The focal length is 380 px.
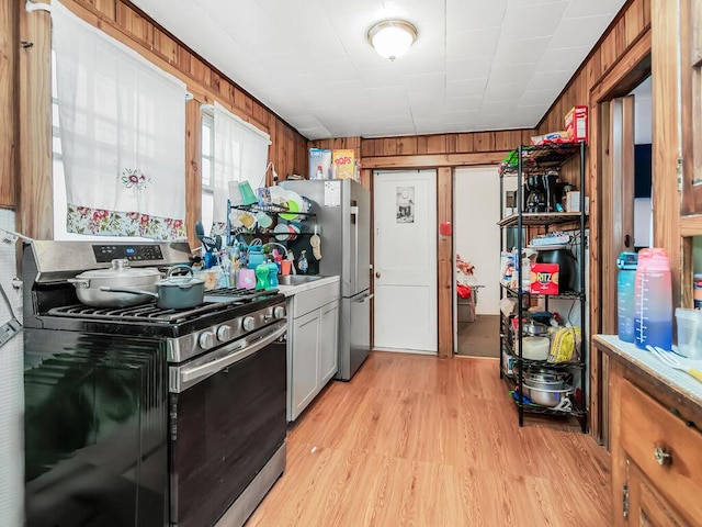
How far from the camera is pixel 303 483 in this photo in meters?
1.86

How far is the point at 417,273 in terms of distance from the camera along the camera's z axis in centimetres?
422

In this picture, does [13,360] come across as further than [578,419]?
No

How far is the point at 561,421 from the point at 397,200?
2.63m

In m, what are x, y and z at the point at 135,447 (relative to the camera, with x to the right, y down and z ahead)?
(-0.66, 0.57, 1.16)

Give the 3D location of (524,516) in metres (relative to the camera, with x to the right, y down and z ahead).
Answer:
(0.75, 1.09, 1.63)

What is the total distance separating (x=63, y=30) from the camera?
156cm

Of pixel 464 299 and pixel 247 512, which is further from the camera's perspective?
pixel 464 299

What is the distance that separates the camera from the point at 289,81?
278 centimetres

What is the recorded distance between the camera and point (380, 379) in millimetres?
3363

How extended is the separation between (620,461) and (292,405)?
174 cm

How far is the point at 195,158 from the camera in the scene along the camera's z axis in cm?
242

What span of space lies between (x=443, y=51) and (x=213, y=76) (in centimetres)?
154

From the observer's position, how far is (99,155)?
1.75 metres

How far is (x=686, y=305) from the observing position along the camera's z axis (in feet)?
3.27

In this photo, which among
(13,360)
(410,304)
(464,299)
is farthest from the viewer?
(464,299)

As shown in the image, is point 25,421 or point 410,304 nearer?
point 25,421

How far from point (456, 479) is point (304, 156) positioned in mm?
3384

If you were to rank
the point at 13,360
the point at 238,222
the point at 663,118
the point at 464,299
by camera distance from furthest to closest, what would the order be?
the point at 464,299
the point at 238,222
the point at 13,360
the point at 663,118

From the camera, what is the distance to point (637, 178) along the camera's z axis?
2.35 m

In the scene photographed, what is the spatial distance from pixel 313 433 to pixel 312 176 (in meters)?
2.30

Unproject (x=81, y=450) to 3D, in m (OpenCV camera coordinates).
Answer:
(-0.89, 0.62, 1.25)

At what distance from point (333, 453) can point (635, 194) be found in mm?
2345
